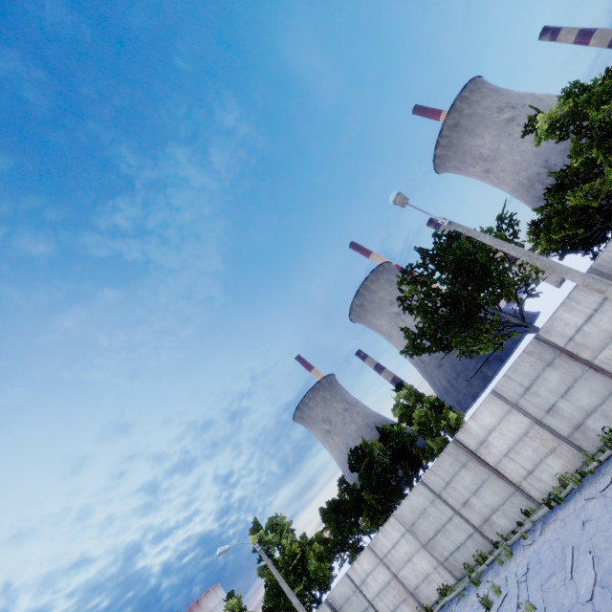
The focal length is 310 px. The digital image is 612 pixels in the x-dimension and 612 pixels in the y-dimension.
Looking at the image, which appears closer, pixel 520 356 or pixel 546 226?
pixel 520 356

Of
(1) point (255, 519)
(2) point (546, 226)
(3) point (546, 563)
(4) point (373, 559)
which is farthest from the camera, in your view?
(1) point (255, 519)

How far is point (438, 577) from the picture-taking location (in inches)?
590

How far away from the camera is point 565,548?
30.3ft

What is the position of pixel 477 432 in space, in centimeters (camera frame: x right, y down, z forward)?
(757, 559, 1350)

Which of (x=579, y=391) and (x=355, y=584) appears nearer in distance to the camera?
(x=579, y=391)

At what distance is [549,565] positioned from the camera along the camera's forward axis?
927 centimetres

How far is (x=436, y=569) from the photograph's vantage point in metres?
15.0

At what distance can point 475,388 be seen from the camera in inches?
2928

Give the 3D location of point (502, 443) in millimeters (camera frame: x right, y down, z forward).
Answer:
(8323, 5812, 12961)

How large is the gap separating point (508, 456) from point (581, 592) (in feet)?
18.3

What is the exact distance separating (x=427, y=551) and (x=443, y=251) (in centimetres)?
1543

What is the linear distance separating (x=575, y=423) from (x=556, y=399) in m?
0.98

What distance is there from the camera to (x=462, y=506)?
552 inches

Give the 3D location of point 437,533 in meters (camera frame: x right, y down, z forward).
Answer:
(6.36, 10.98, 14.80)

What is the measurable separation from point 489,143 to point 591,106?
260ft

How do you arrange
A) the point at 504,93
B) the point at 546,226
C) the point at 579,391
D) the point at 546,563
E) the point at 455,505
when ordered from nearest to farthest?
the point at 546,563
the point at 579,391
the point at 455,505
the point at 546,226
the point at 504,93

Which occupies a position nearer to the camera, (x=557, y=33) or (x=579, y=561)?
(x=579, y=561)

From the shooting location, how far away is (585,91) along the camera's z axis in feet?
39.9

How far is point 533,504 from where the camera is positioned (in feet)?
40.9

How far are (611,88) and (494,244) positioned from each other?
7.03m

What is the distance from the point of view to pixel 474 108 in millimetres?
77062

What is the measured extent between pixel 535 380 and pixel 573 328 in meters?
2.40
